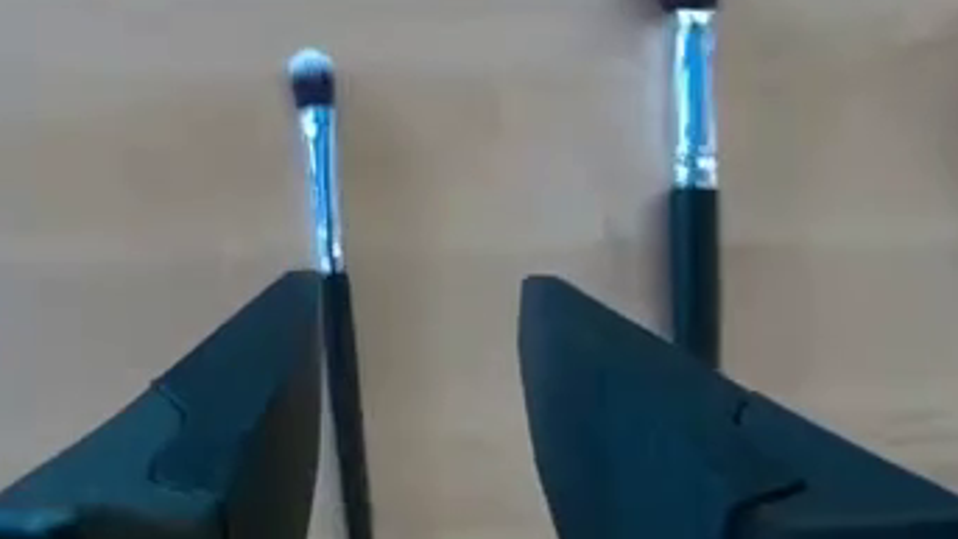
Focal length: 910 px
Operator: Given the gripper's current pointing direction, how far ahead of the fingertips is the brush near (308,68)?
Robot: 12.7 centimetres
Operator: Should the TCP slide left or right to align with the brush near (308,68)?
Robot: Left
